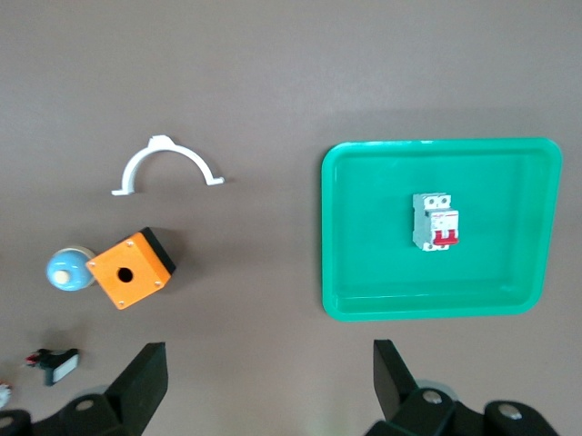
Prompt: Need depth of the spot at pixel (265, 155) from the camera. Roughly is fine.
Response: Approximately 49 centimetres.

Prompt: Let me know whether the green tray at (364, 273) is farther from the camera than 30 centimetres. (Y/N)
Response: Y

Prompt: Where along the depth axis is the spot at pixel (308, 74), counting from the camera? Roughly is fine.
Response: It's roughly 47 centimetres from the lens.

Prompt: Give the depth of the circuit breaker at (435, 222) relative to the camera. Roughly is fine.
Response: 45 centimetres.

